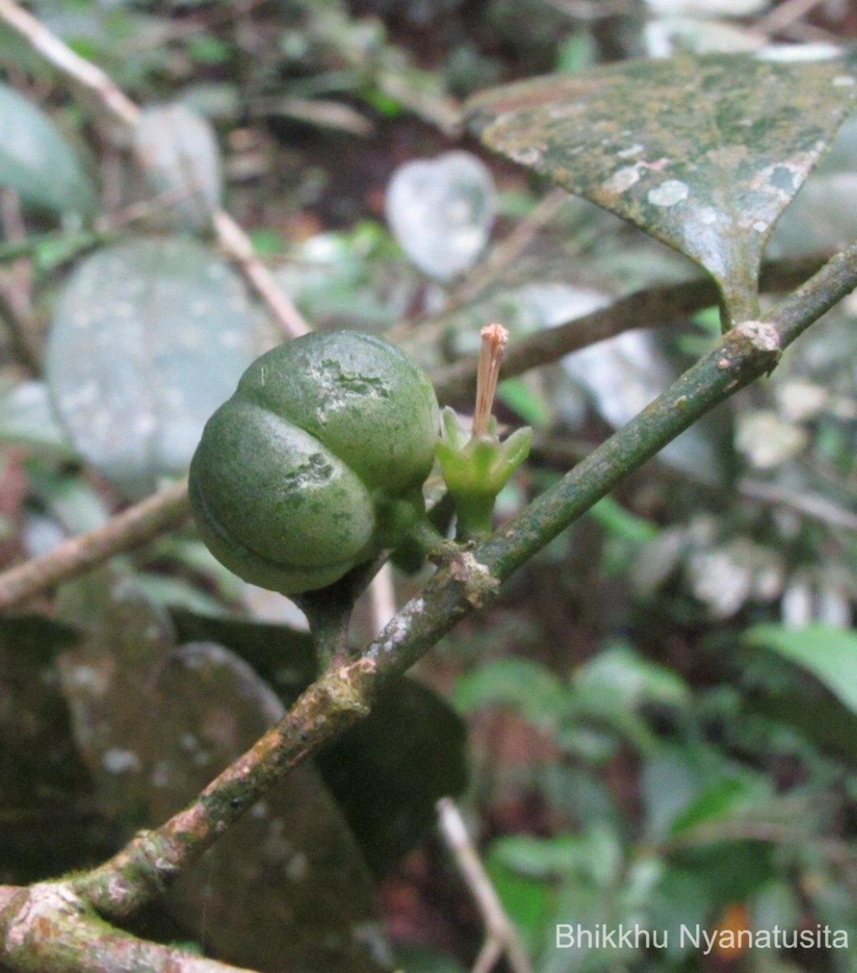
Out of the blurred leaf located at (147, 354) and the green fruit located at (314, 461), the one further from the camera is the blurred leaf.
The actual distance between the blurred leaf located at (147, 354) and the green fruit located at (314, 461) is close to 7.4 centimeters.
The green sepal lies at roughly 8.1 centimeters from the camera.
The spot at pixel (126, 468) has a depth from the camera of 13.7 centimeters.
The spot at pixel (306, 522) and the spot at pixel (136, 523) differ in depth, and the closer of them is the spot at pixel (306, 522).
The spot at pixel (741, 292) sits 8.7 centimeters from the camera.
